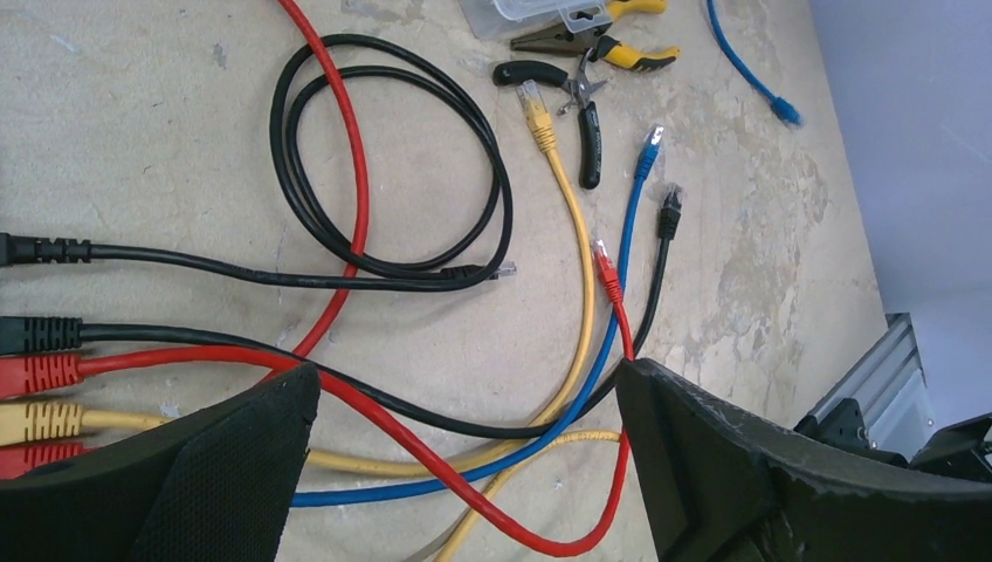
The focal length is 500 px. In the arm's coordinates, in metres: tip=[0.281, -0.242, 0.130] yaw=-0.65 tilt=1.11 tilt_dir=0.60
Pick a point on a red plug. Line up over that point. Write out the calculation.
Red plug: pixel (35, 374)
Spot straight below the gripper: (356, 369)
Error right in the picture ≈ -0.115 m
Error up in the picture ≈ -0.002 m
Picture right, in the arm's axes = (cos(yaw), sin(yaw)) = (cos(-0.65), sin(-0.65)) = (0.796, -0.605)
Picture up, in the arm's axes = (-sin(yaw), cos(yaw)) = (0.605, 0.796)
Move = error right · picture right + error up · picture up = -0.115 · (0.796, -0.605) + (-0.002) · (0.605, 0.796) = (-0.093, 0.068) m
Goal = tip + move = (0.281, -0.242) + (-0.093, 0.068) = (0.188, -0.174) m
Distance to move = √((-0.093)² + 0.068²) = 0.115 m
Lined up already (within 0.02 m)? 0.115 ≥ 0.02, so no
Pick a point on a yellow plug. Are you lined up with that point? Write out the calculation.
Yellow plug: pixel (538, 117)
Spot straight below the gripper: (356, 369)
Error right in the picture ≈ 0.101 m
Error up in the picture ≈ 0.157 m
Picture right, in the arm's axes = (cos(yaw), sin(yaw)) = (cos(-0.65), sin(-0.65)) = (0.796, -0.605)
Picture up, in the arm's axes = (-sin(yaw), cos(yaw)) = (0.605, 0.796)
Move = error right · picture right + error up · picture up = 0.101 · (0.796, -0.605) + 0.157 · (0.605, 0.796) = (0.175, 0.064) m
Goal = tip + move = (0.281, -0.242) + (0.175, 0.064) = (0.456, -0.178) m
Distance to move = √(0.175² + 0.064²) = 0.186 m
Lined up (within 0.02 m)? 0.186 ≥ 0.02, so no
